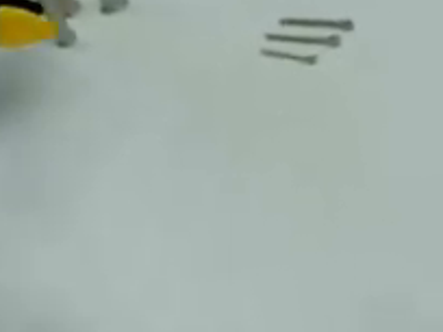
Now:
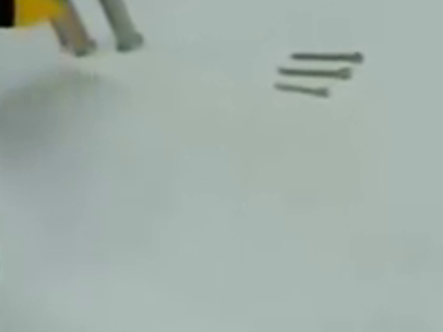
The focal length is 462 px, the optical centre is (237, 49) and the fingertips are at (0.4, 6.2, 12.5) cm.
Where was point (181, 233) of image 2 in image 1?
[164, 206]
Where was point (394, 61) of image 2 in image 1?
[386, 31]
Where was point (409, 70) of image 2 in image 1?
[402, 40]
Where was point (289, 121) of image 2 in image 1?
[277, 90]
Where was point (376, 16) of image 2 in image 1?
out of view
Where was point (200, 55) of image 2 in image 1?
[186, 18]
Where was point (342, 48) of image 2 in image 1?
[332, 15]
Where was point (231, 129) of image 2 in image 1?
[216, 96]
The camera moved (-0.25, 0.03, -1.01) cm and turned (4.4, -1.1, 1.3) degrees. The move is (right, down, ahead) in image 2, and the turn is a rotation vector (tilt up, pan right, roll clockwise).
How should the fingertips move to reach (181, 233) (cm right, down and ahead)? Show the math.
Match in image 1: (164, 206)
Lens distortion: too large to triangulate
Estimated depth ≈ 23.4 cm
Right of the camera ≈ -3.0 cm
Down from the camera ≈ 10.0 cm
From the fingertips = (right, down, depth) - fingertips = (-3.0, 10.0, 23.4) - (0.4, 6.2, 12.5) = (-3.4, 3.8, 10.9) cm
Would the fingertips close on that exact spot? no
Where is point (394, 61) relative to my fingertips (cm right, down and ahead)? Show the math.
Match in image 1: (386, 31)
Lens distortion: small
Corrected for the turn = (386, 31) rotated by (-4.4, 1.1, -1.3) degrees = (396, 63)
Disparity in x = 396 - 394 = 2 px, too small to triangulate
Estimated depth ≈ 30.3 cm
Right of the camera ≈ 10.7 cm
Down from the camera ≈ 0.9 cm
From the fingertips = (right, down, depth) - fingertips = (10.7, 0.9, 30.3) - (0.4, 6.2, 12.5) = (10.3, -5.3, 17.8) cm
Would the fingertips close on that exact spot? no
